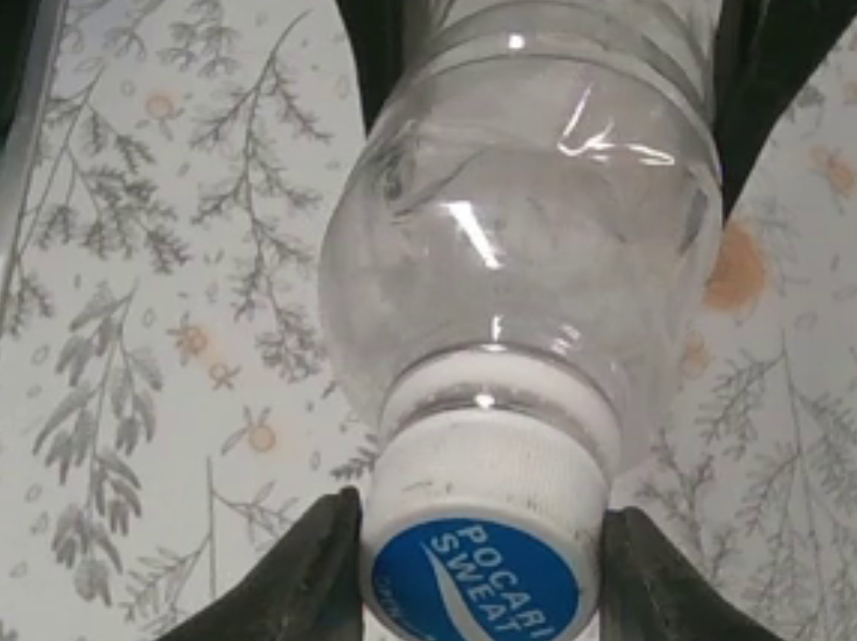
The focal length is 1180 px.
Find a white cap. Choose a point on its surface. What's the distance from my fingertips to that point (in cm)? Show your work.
Where the fingertips would meet: at (486, 533), depth ≈ 14.9 cm
White cap: at (489, 489), depth ≈ 13.5 cm
Ahead = object depth − fingertip depth = 13.5 − 14.9 = -1.4 cm
Right of the fingertips ≈ 0.1 cm
Down from the fingertips ≈ -0.7 cm
Distance = √(ahead² + right² + down²) = √((-1.4)² + 0.1² + (-0.7)²) = 1.6 cm
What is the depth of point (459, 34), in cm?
19.7
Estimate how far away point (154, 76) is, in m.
0.442
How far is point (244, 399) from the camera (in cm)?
39.8
